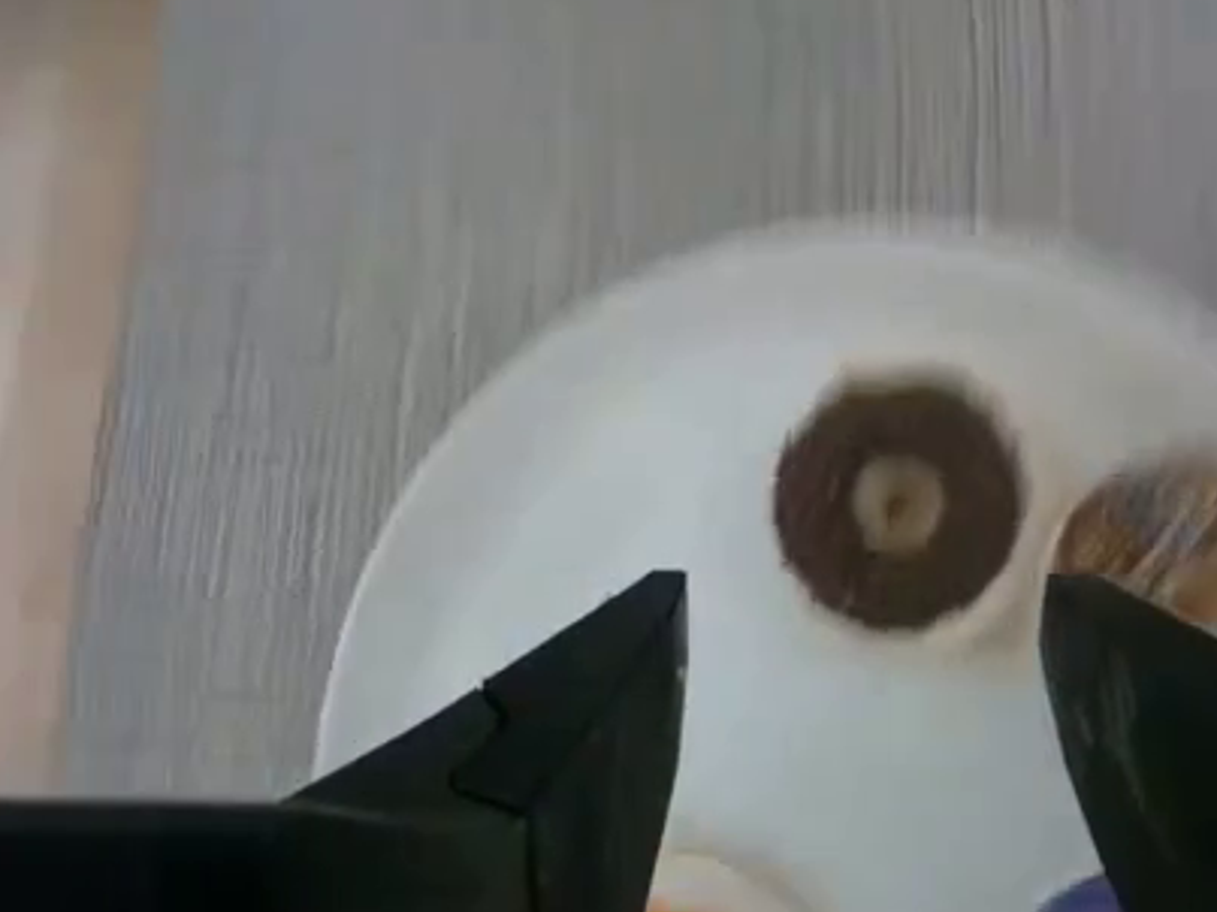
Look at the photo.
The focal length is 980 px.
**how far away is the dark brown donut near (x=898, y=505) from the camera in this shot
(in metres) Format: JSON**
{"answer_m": 0.168}

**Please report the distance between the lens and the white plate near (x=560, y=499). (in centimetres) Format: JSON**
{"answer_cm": 19.1}

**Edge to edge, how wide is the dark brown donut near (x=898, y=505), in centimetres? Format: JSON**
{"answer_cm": 4.3}

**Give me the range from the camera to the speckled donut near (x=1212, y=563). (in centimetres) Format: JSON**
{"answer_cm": 14.3}

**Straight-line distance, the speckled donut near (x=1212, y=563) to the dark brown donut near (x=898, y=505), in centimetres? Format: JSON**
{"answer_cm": 5.0}

